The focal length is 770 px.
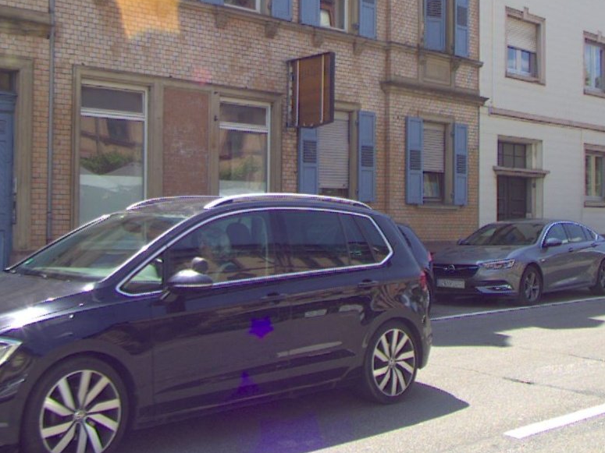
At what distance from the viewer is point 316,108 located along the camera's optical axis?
14293mm

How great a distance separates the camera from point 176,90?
13.1 metres

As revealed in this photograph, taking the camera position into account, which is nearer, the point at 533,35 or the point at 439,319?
the point at 439,319

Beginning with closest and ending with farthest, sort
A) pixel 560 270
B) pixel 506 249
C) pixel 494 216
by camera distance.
pixel 506 249 → pixel 560 270 → pixel 494 216

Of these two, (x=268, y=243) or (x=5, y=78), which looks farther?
(x=5, y=78)

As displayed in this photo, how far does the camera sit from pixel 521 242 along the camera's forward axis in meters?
13.5

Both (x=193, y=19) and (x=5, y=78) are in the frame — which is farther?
(x=193, y=19)

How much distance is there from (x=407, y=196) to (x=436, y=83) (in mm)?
2582

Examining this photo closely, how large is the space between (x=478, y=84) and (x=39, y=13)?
11.3 metres

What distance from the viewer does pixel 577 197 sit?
22.3 meters

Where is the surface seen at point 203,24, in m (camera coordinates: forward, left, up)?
(13.37, 1.77, 3.43)

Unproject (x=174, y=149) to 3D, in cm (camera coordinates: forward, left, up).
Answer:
(1309, 222, 129)

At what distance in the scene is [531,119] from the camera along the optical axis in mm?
20499

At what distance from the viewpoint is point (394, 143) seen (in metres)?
16.9

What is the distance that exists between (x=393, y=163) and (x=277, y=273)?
12.1 m

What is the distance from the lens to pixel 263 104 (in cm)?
1457

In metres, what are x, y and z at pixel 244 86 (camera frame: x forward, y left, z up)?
(14.10, 1.09, 2.50)

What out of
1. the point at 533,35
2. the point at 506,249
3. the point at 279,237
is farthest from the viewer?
the point at 533,35

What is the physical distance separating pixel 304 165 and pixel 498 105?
666 cm

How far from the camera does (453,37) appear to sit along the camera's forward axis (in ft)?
59.5

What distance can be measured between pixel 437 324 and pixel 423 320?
1.13 feet

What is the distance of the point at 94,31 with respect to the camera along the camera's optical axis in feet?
39.0

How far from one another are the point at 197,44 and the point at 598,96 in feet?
46.8
